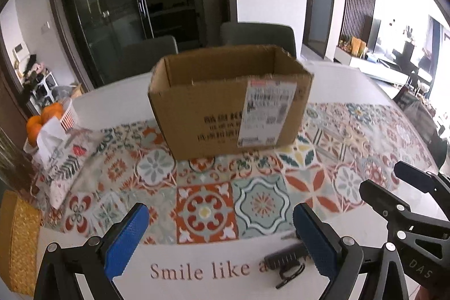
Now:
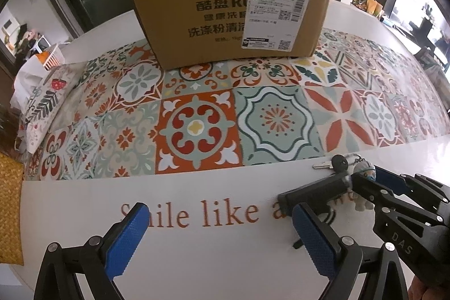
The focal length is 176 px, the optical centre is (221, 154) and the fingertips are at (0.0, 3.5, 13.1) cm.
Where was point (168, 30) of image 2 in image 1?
[181, 136]
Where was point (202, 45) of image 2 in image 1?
[207, 145]
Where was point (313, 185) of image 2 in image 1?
[287, 249]
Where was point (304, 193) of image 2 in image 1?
[281, 254]
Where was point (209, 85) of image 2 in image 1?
[213, 178]
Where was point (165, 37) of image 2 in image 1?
[179, 140]
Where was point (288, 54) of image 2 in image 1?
[273, 145]
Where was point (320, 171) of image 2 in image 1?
[292, 239]
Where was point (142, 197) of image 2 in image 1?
[167, 259]
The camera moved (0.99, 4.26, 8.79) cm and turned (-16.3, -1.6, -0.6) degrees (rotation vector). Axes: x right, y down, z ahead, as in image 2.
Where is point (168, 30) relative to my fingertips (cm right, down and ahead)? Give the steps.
In image 1: (181, 136)
Lens distortion: too large to triangulate
Depth ~ 16.6 cm
Right of the camera ~ -6.4 cm
Down from the camera ~ -14.9 cm
From the fingertips = (right, down, depth) - fingertips = (-6.4, -14.9, 16.6) - (0.0, 3.5, 13.1) = (-6.4, -18.4, 3.5) cm
If I closed now, would that point be between the fingertips? no
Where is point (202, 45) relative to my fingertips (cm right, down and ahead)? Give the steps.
In image 1: (207, 145)
Lens distortion: too large to triangulate
Depth ~ 19.5 cm
Right of the camera ~ -2.4 cm
Down from the camera ~ -14.2 cm
From the fingertips = (right, down, depth) - fingertips = (-2.4, -14.2, 19.5) - (0.0, 3.5, 13.1) = (-2.4, -17.7, 6.4) cm
If I closed now, would that point be between the fingertips? no
